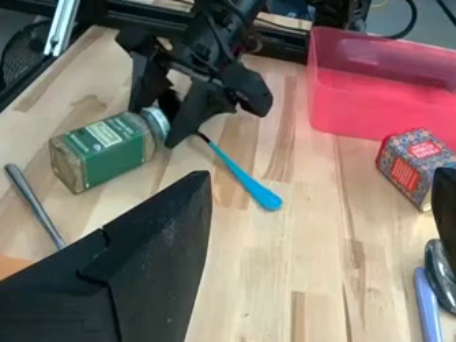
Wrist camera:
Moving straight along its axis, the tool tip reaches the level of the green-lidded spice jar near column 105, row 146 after 25.9 cm.
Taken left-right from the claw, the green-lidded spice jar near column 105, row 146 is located 17.4 cm to the left.
